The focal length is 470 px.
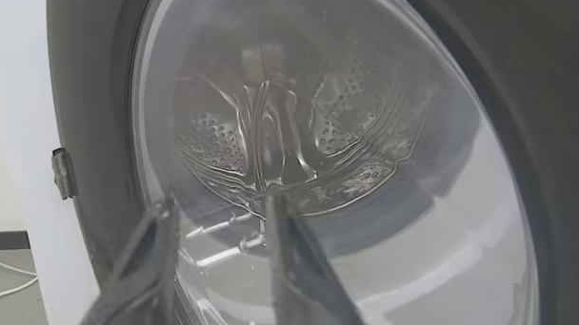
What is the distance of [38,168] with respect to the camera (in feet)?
1.408

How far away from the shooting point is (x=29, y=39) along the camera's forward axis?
15.32 inches

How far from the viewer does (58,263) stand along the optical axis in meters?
0.473

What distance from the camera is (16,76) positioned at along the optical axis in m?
0.399

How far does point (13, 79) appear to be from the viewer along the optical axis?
399 mm

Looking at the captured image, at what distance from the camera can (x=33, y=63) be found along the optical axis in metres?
0.395

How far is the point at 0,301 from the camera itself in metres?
0.906

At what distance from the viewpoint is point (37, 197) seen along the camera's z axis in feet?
1.446
